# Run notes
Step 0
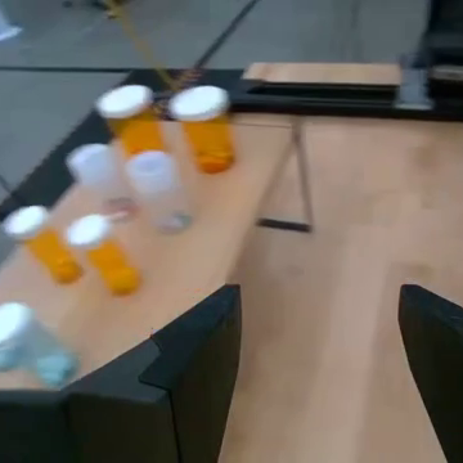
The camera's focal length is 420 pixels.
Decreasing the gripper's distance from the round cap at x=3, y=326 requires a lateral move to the left.
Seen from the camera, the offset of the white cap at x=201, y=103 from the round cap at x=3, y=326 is 3.3 in right, 6.3 in up and 4.9 in forward.
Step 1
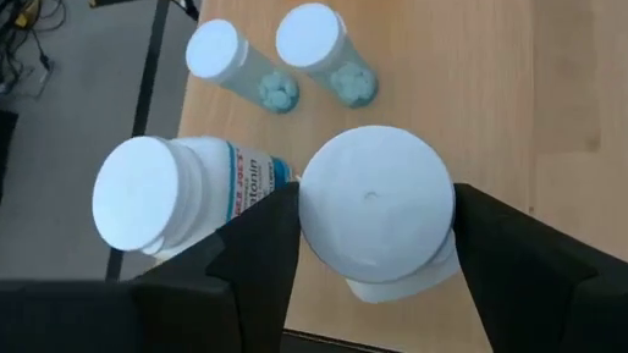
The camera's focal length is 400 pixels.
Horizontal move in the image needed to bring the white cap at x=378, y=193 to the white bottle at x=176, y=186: left.
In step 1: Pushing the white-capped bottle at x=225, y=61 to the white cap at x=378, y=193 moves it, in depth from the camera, closer
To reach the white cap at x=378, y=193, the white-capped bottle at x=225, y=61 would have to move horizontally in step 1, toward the right.
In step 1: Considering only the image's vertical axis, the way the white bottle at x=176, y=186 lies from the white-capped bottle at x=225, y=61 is down.
